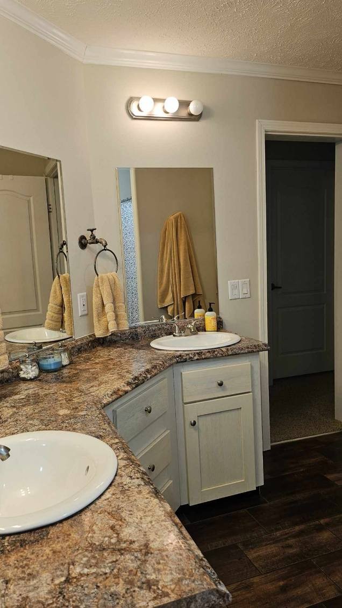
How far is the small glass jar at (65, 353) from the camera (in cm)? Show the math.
Edge pixels: (60, 342), (66, 366)
Real size ≈ 11.6 cm
Apparent size = √((66 - 60)² + (366 - 342)²) = 25 px
Focal length ≈ 460 px
Distance from the camera = focal length · real size / apparent size = 460 · 11.6 / 25 = 213.4 cm
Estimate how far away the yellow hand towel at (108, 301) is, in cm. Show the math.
Edge pixels: (103, 273), (112, 333)
Real size ≈ 32.9 cm
Apparent size = √((112 - 103)² + (333 - 273)²) = 61 px
Distance from the camera = focal length · real size / apparent size = 460 · 32.9 / 61 = 248.1 cm
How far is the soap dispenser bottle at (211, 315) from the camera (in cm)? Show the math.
Edge pixels: (210, 302), (211, 331)
Real size ≈ 17.6 cm
Apparent size = √((211 - 210)² + (331 - 302)²) = 29 px
Distance from the camera = focal length · real size / apparent size = 460 · 17.6 / 29 = 279.2 cm
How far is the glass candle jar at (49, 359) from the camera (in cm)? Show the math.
Edge pixels: (37, 361), (62, 361)
Real size ≈ 10.9 cm
Apparent size = 62 - 37 = 25 px
Distance from the camera = focal length · real size / apparent size = 460 · 10.9 / 25 = 200.6 cm
